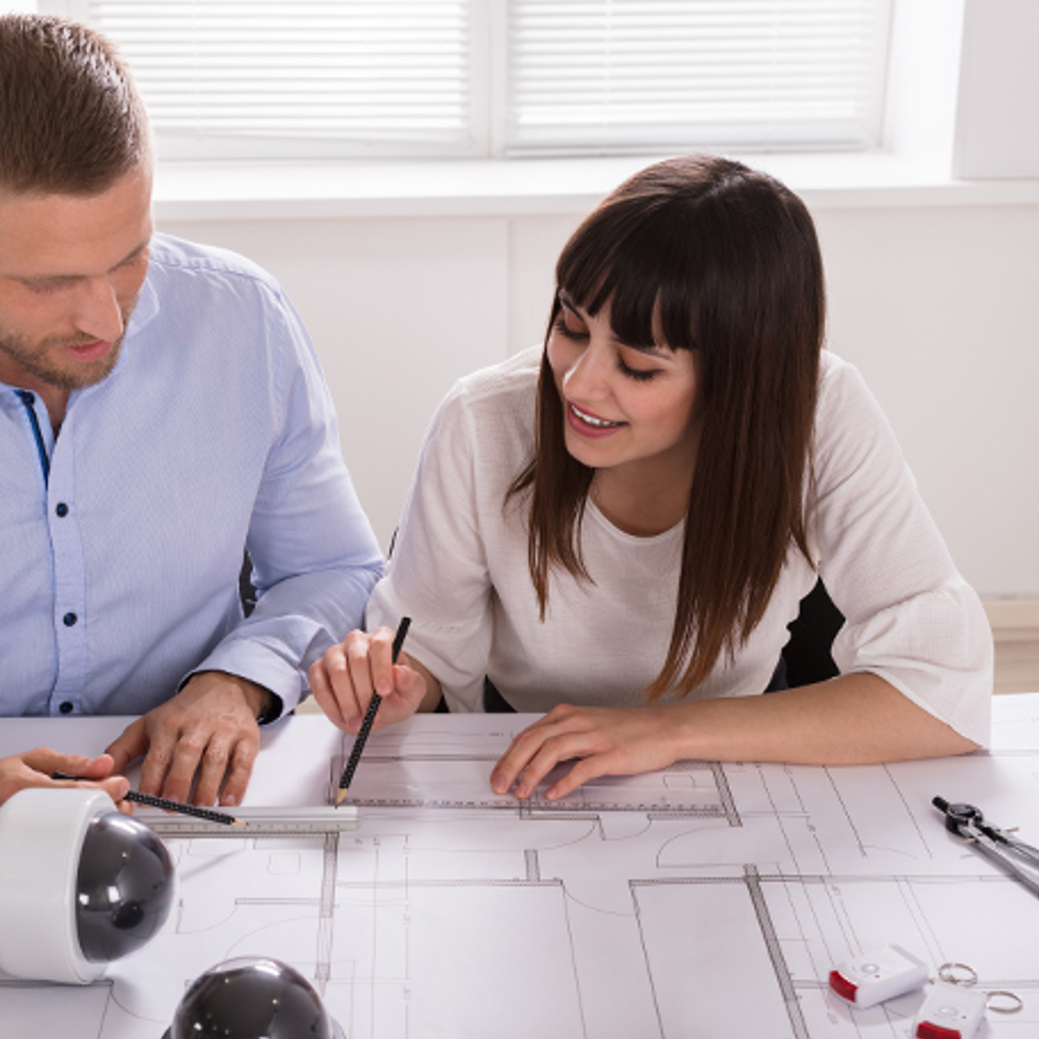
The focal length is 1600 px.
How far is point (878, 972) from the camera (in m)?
1.120
